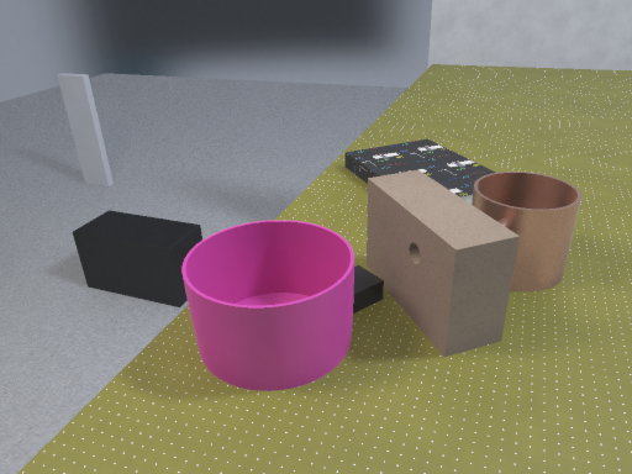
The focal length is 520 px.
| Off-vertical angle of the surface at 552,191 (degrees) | 0 |
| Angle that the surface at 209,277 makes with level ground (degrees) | 88 |
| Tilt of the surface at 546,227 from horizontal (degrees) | 90 |
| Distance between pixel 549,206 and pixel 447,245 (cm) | 20 |
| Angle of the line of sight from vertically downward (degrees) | 62 |
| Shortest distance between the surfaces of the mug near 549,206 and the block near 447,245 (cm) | 1 |
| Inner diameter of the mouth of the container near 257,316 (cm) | 12 |
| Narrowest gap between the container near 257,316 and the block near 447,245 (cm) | 5 |
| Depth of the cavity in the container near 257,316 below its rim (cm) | 7 |
